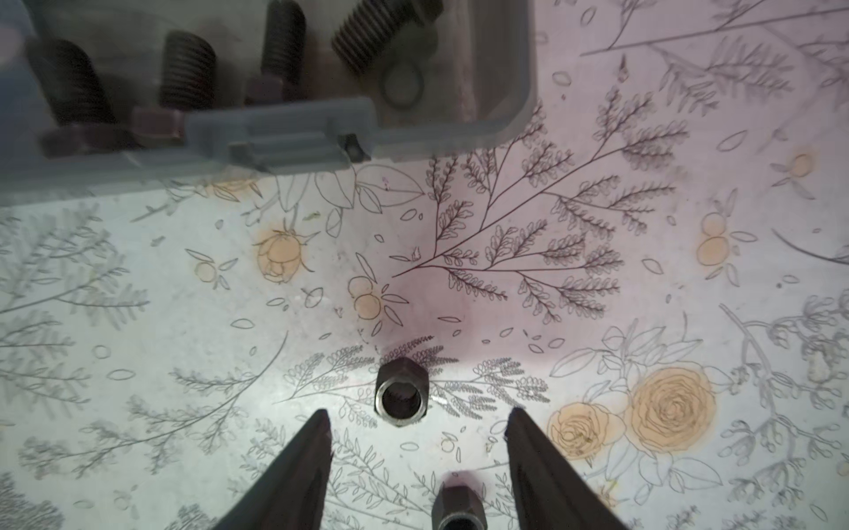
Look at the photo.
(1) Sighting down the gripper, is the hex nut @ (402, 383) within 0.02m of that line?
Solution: yes
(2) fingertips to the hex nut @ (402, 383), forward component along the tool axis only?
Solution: 2.1cm
